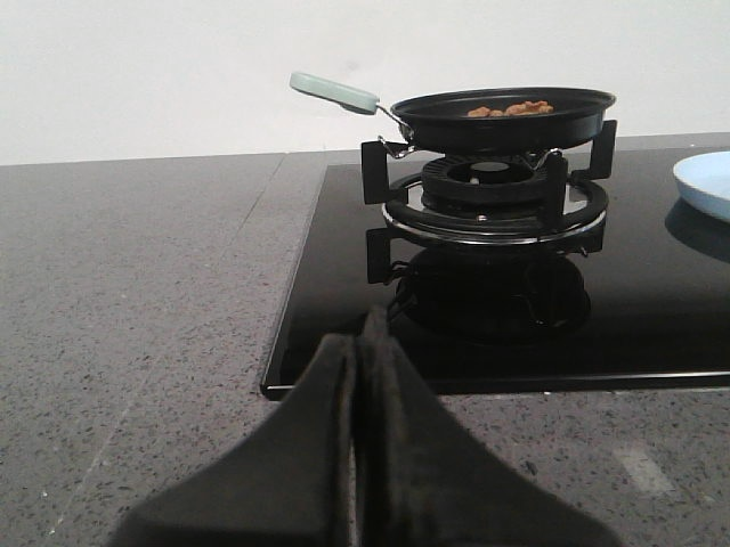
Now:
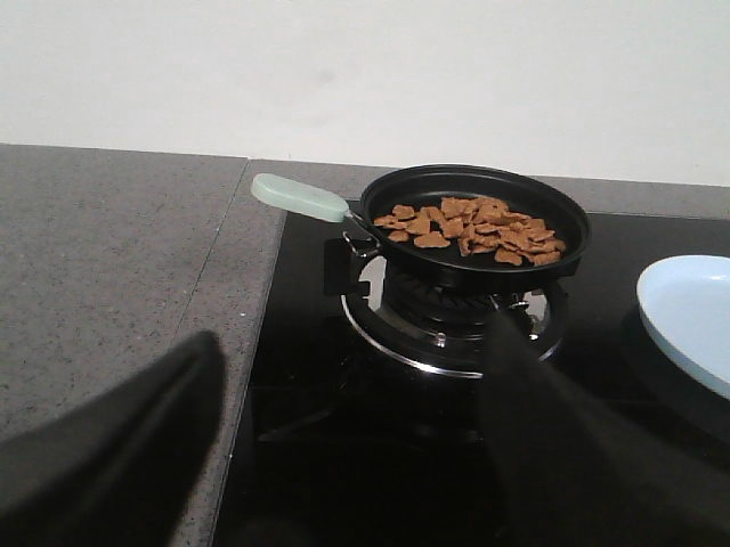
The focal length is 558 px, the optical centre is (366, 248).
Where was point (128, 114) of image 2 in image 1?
[175, 122]
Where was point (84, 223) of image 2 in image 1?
[141, 196]
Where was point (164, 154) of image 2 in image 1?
[209, 156]
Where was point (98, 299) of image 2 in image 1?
[157, 233]
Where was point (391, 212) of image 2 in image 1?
hidden
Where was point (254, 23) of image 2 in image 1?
[283, 22]
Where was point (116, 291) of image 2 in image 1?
[173, 228]
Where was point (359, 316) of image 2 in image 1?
[401, 214]
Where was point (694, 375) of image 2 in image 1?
out of view
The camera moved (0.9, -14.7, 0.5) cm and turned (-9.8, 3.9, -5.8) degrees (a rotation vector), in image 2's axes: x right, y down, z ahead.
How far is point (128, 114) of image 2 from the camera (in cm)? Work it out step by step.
Same point in image 1: (175, 122)
Lens distortion: small
Corrected for the turn = (175, 122) rotated by (9.8, -3.9, 5.8) degrees = (139, -11)
Parallax in y = -11 - 114 = -125 px
Pixels from centre = -11 - 248 = -259 px
Depth = (focal length · move down - pixels from centre · move ahead) / parallax = (558 · (-14.7) - (-259) · 0.5) / (-125) = (-8202.6 - (-129.5)) / (-125) = -8073.1 / (-125) = 64.6 cm
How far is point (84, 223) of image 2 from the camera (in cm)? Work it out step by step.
Same point in image 1: (141, 196)
Lens distortion: small
Corrected for the turn = (141, 196) rotated by (9.8, -3.9, 5.8) degrees = (98, 68)
Parallax in y = 68 - 223 = -155 px
Pixels from centre = 68 - 248 = -180 px
Depth = (focal length · move down - pixels from centre · move ahead) / parallax = (558 · (-14.7) - (-180) · 0.5) / (-155) = (-8202.6 - (-90)) / (-155) = -8112.6 / (-155) = 52.3 cm
